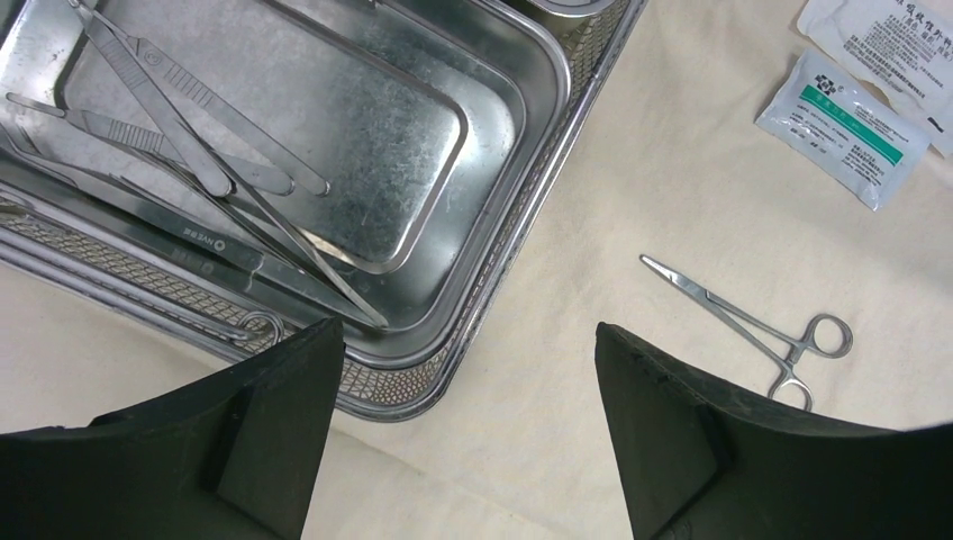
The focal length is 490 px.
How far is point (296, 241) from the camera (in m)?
0.233
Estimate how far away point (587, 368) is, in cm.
26.4
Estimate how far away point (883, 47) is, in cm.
27.6
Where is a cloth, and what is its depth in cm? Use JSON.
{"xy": [683, 188], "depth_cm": 26.6}
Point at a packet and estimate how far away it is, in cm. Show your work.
Position in the image: (825, 115)
Opposite edges: (818, 165), (870, 94)
Span in the image = sqrt((870 - 818)^2 + (165 - 94)^2) = 88 px
Actual span: about 4.9 cm
Depth = focal length * actual span / span in the image = 490 * 4.9 / 88 = 27.3 cm
